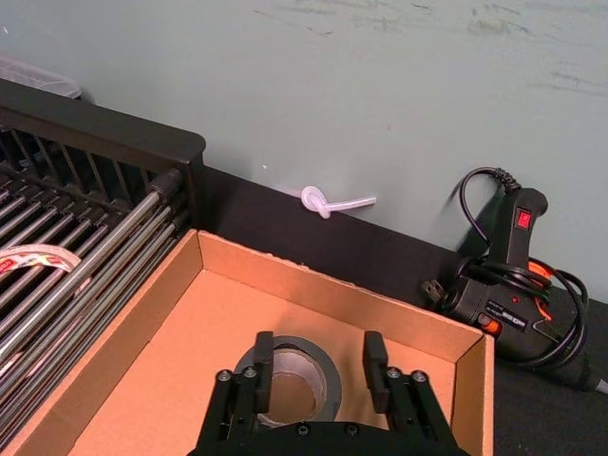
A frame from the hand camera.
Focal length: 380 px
Is the spot at <330, 108> at less than 16 cm from the camera? (yes/no) No.
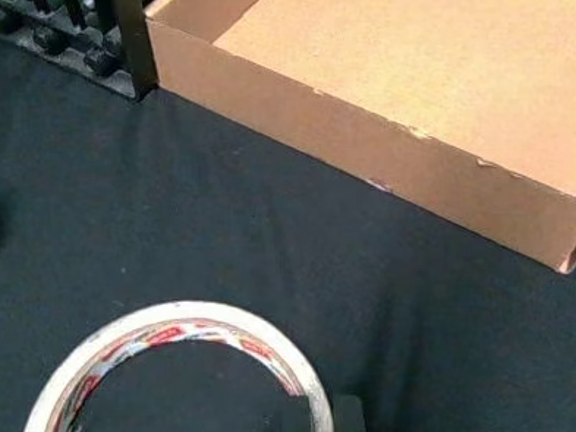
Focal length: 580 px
Is the white tape located at <167, 421> at less than 30 cm from the camera? (yes/no) Yes.
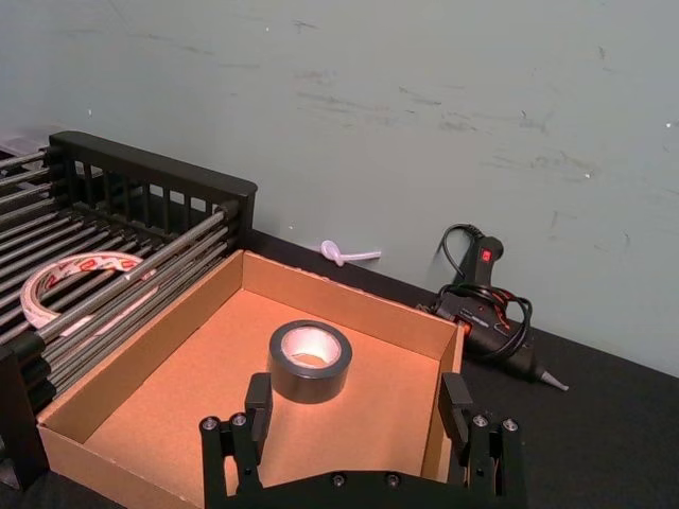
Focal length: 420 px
Is the spot at <582, 483> at less than 41 cm from the camera? (yes/no) Yes.
